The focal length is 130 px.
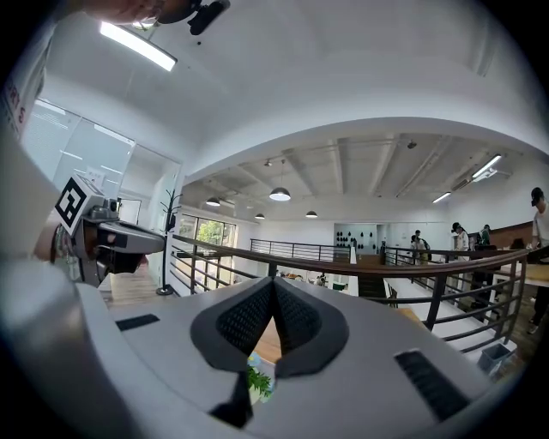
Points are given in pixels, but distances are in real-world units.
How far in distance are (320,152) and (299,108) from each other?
2.710 metres

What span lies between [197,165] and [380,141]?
4.164 metres

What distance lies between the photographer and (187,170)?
208.9cm

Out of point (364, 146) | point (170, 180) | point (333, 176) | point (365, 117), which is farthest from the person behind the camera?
point (333, 176)

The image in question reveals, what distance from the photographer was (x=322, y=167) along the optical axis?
166.11 inches

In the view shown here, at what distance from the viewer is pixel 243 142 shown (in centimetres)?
143.9

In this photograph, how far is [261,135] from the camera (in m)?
1.300

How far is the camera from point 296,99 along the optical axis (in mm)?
1181

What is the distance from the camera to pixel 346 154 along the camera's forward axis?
3.381 m

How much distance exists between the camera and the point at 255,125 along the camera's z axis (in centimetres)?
141.6

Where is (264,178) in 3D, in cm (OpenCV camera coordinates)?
(-45.4, -154.6, 501.8)

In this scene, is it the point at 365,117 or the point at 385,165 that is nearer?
the point at 365,117

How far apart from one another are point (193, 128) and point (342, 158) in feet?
13.178

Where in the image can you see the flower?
[257,380]

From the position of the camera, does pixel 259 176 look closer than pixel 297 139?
No

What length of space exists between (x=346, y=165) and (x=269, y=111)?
352.0 cm

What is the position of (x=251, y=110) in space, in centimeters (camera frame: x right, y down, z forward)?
(-35.7, -157.9, 157.2)

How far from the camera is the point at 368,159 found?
3319mm
